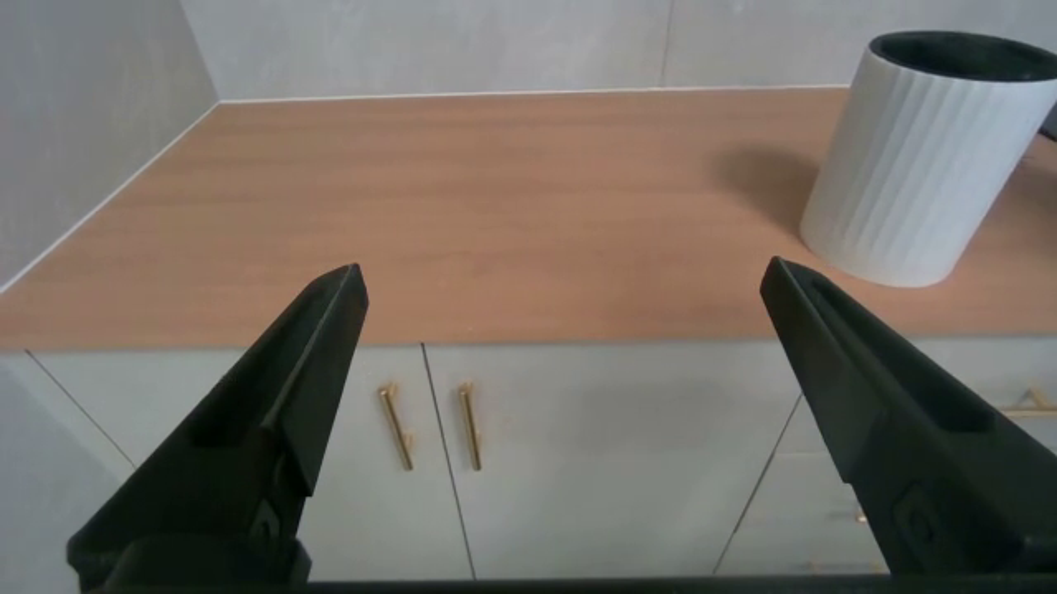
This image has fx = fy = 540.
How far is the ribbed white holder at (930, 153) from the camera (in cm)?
48.7
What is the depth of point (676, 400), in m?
0.583
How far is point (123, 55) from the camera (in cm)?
72.4
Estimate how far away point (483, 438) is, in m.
0.636
